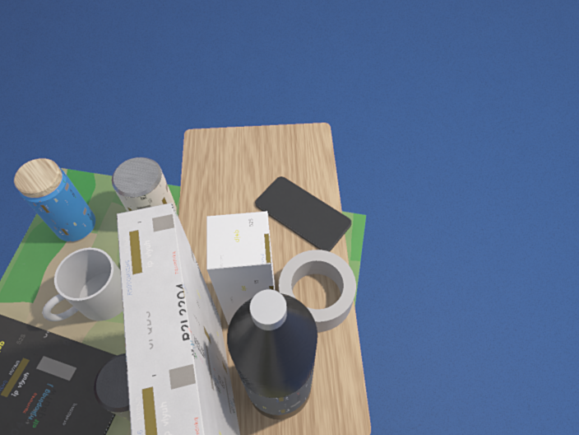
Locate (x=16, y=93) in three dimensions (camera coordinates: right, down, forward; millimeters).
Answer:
(-1080, -490, 1904)

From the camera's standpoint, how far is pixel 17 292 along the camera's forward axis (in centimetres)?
73.5

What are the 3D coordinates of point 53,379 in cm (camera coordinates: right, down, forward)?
(-32.6, 22.3, 65.8)

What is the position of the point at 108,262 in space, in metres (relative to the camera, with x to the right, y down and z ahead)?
(-0.267, 0.066, 0.706)

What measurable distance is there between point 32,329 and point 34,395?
0.10 meters

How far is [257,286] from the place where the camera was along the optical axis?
588 mm

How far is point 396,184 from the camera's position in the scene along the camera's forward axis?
1.66 meters

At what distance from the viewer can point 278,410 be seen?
0.57 meters

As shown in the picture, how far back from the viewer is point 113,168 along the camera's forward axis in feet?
5.60

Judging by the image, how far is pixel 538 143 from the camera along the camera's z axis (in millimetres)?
1745

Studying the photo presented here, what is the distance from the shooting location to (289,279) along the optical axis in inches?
27.01

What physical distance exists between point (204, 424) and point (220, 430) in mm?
97

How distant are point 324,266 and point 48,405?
0.42 metres

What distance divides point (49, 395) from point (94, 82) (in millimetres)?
1572

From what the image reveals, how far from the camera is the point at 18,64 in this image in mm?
1989

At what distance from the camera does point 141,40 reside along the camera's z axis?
206.0cm

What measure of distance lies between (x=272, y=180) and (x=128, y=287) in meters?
0.47
